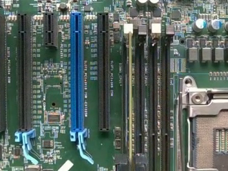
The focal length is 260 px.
Looking through the camera, the surface at column 119, row 140 is about 8.0 in away.
The z-distance from the camera to the surface at column 56, row 93 is 7.9 in.
The surface at column 155, row 4 is at a depth of 7.8 in.
